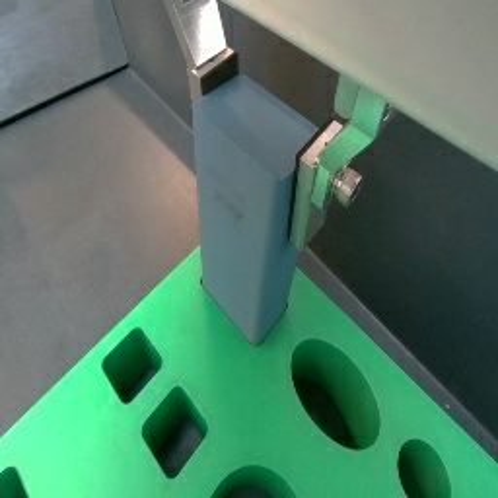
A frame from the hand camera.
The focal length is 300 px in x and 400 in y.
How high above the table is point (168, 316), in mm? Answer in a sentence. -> Relative to the table, the height of point (168, 316) is 50 mm.
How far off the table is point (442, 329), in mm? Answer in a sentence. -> Relative to the table, the height of point (442, 329) is 28 mm.
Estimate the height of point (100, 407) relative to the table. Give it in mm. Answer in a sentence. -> Relative to the table, the height of point (100, 407) is 50 mm.
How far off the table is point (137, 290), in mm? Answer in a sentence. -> Measured up from the table, point (137, 290) is at 0 mm.
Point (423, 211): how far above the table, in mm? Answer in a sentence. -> Relative to the table, the height of point (423, 211) is 74 mm.
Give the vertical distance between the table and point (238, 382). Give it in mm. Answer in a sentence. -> Point (238, 382) is 50 mm above the table.
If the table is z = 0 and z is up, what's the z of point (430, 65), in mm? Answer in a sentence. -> Point (430, 65) is 194 mm above the table.
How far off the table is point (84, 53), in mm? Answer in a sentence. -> Point (84, 53) is 22 mm above the table.
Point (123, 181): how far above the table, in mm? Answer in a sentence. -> Point (123, 181) is 0 mm above the table.
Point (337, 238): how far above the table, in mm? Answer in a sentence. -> Point (337, 238) is 23 mm above the table.
